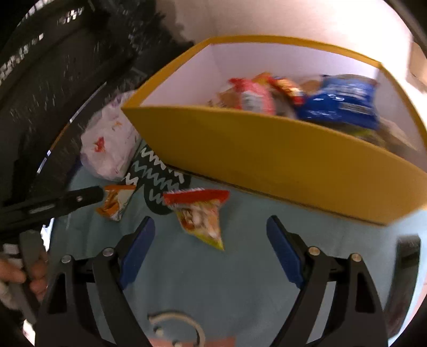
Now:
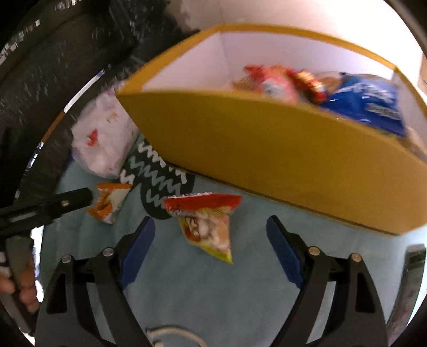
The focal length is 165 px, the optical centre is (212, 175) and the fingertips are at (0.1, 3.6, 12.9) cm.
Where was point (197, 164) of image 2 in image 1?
[192, 165]
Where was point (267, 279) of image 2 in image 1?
[257, 266]
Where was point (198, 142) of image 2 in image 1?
[190, 146]
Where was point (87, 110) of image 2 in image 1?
[94, 120]
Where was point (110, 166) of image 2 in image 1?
[116, 170]
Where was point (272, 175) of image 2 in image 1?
[256, 173]
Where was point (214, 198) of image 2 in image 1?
[206, 193]
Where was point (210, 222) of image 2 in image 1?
[202, 213]
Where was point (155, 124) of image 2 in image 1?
[155, 133]
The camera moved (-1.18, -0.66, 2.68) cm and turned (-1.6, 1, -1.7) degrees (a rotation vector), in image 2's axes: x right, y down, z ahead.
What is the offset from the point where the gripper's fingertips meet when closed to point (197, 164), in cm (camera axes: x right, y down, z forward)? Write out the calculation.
Match in image 1: (192, 165)
Lens distortion: small
Without the rotation = (192, 165) rotated by (1.6, -1, 1.7) degrees = (189, 160)
Parallax in x = 189 - 197 = -8 px, too small to triangulate
Depth ≈ 15.8 cm
Right of the camera = (x - centre x) × depth / focal length = (197 - 212) × 15.8 / 165 = -1.4 cm
Down from the camera = (y - centre y) × depth / focal length = (164 - 175) × 15.8 / 165 = -1.1 cm
From the fingertips = (right, down, depth) - fingertips = (-1.4, -1.1, 15.8) - (0.1, 3.6, 12.9) = (-1.5, -4.7, 2.9) cm
Would closing now pinch that exact spot? no
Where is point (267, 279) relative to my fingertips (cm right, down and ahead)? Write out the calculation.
Match in image 1: (257, 266)
Lens distortion: too large to triangulate
Depth ≈ 12.4 cm
Right of the camera ≈ 5.1 cm
Down from the camera ≈ 9.7 cm
From the fingertips = (right, down, depth) - fingertips = (5.1, 9.7, 12.4) - (0.1, 3.6, 12.9) = (5.0, 6.1, -0.5) cm
Would closing now pinch that exact spot? no
